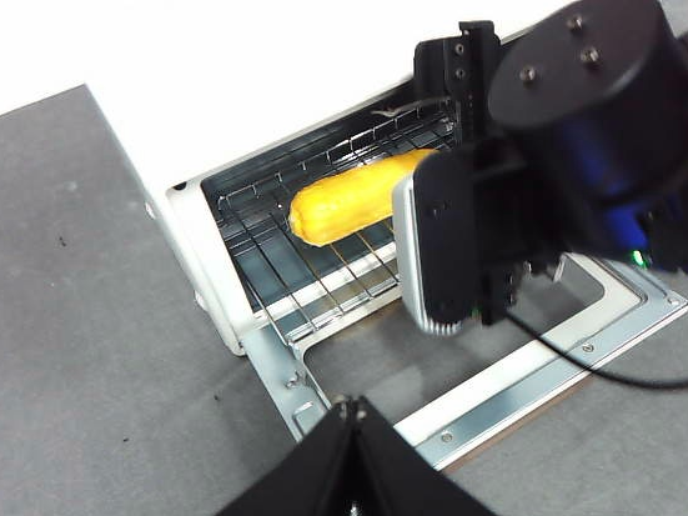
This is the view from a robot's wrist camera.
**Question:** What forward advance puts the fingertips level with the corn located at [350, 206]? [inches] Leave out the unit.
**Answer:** 10.8

